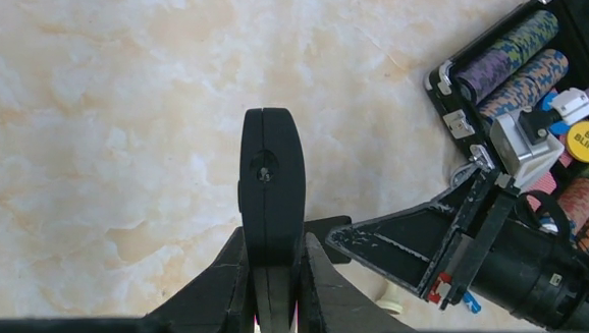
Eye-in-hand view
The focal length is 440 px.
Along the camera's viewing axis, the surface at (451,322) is 44.7 cm out.
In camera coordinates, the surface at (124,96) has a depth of 33.7 cm.
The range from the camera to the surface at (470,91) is 45.0 cm.
